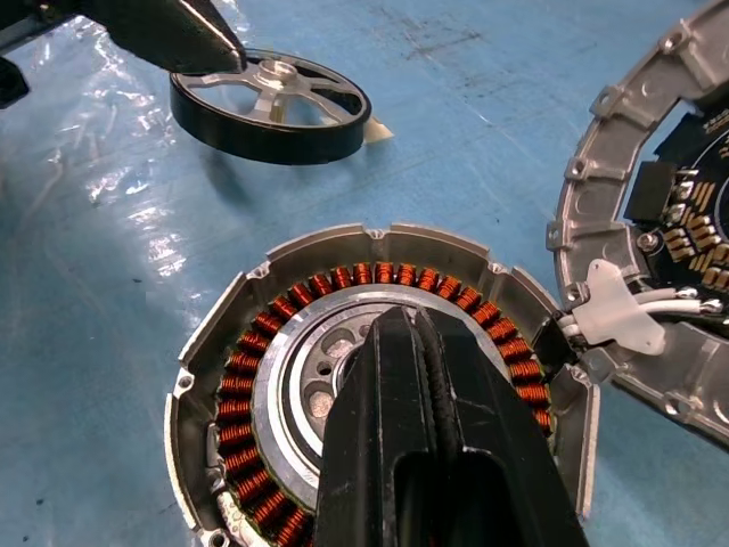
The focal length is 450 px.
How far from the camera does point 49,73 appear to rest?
249mm

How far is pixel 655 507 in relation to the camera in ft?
0.411

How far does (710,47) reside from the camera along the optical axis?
0.094m

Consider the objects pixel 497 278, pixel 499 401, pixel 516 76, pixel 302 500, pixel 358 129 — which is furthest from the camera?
pixel 516 76

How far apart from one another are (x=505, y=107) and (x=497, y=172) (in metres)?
0.054

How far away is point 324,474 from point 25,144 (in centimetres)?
23.6

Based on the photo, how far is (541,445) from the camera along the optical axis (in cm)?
6.1

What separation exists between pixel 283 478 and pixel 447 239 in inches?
2.99

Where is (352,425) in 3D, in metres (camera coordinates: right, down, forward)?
(-0.001, 0.021, 0.065)

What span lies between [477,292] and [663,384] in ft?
0.163

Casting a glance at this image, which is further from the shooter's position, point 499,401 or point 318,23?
point 318,23

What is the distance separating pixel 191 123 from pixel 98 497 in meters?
0.128

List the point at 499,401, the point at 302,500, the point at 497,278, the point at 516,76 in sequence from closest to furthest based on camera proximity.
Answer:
the point at 499,401, the point at 302,500, the point at 497,278, the point at 516,76

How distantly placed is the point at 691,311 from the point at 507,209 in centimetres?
10.7

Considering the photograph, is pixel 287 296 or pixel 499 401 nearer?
pixel 499 401

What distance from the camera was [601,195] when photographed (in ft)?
0.361

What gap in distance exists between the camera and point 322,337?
0.118m

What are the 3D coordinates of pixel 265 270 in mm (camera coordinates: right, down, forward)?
(-26, -2, 126)

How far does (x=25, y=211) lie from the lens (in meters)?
0.186

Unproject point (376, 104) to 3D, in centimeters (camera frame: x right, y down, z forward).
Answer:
(0.9, -9.1, 23.4)

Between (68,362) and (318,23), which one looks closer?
(68,362)

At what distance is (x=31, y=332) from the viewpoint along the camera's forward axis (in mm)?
152

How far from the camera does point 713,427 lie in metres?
0.082
